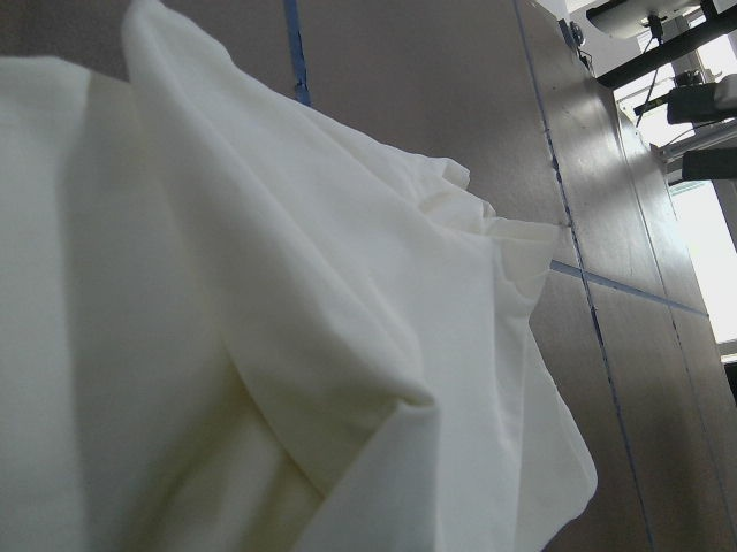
[request] Let me know the depth of the surface at [310, 156]. Roughly is fine. Answer in a sentence.
[reply] The estimated depth of the surface at [310, 156] from the camera is 242 mm.
[request] Between the surface at [203, 367] and the surface at [349, 206], what's the distance? Roughly is fine. Answer in a sentence.
[reply] The estimated distance from the surface at [349, 206] to the surface at [203, 367] is 101 mm.
[request] Would you say the surface at [23, 307] or the surface at [450, 110] is farther from the camera? Answer in a sentence.
[reply] Depth comparison of the surface at [23, 307] and the surface at [450, 110]: the farther is the surface at [450, 110].
